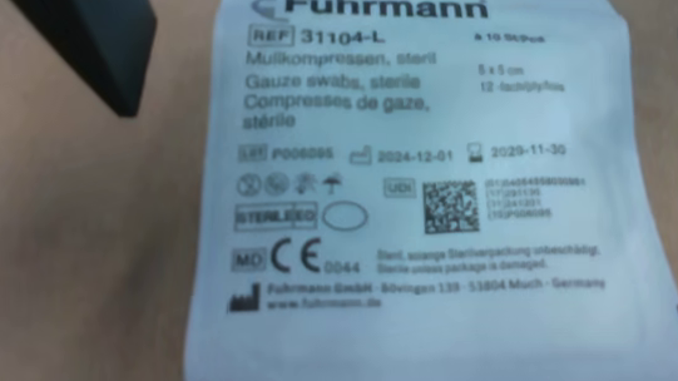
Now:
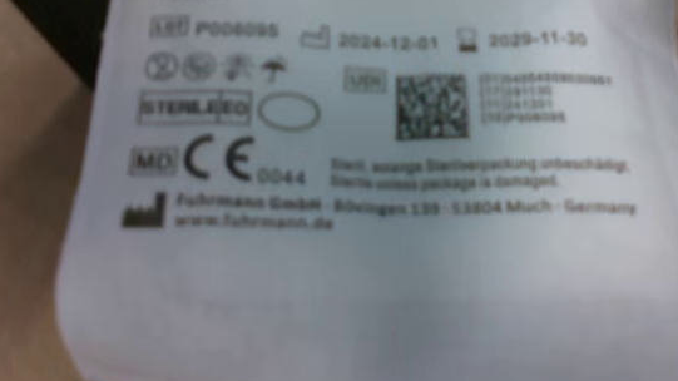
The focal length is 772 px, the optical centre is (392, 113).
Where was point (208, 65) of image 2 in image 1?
[283, 183]
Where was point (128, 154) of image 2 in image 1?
[230, 255]
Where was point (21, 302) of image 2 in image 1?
[139, 360]
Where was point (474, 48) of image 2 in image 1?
[480, 159]
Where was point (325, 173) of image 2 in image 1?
[373, 263]
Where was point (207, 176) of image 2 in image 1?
[288, 269]
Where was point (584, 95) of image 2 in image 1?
[564, 194]
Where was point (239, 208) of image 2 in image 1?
[313, 293]
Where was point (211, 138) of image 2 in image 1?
[289, 240]
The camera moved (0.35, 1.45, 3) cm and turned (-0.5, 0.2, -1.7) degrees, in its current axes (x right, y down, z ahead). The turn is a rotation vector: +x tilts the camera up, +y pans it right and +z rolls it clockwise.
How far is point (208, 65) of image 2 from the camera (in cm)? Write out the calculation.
Same point in image 1: (283, 183)
Lens distortion: small
With the camera's turn undone = (283, 183) rotated by (0.5, -0.2, 1.7) degrees = (278, 173)
Parallax in y = 173 - 65 = 108 px
Pixels from centre = 173 - 113 = 60 px
Depth = (focal length * move down - pixels from centre * move ahead) / parallax = (772 * 1.45 - 60 * 3) / 108 = (1119.4 - 180) / 108 = 939.4 / 108 = 8.7 cm
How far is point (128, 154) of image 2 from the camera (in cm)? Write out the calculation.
Same point in image 1: (230, 255)
Lens distortion: small
With the camera's turn undone = (230, 255) rotated by (0.5, -0.2, 1.7) degrees = (223, 243)
Parallax in x = 223 - 128 = 95 px
Pixels from centre = 223 - 392 = -169 px
Depth = (focal length * move right - pixels from centre * move ahead) / parallax = (772 * 0.35 - (-169) * 3) / 95 = (270.2 - (-507)) / 95 = 777.2 / 95 = 8.2 cm
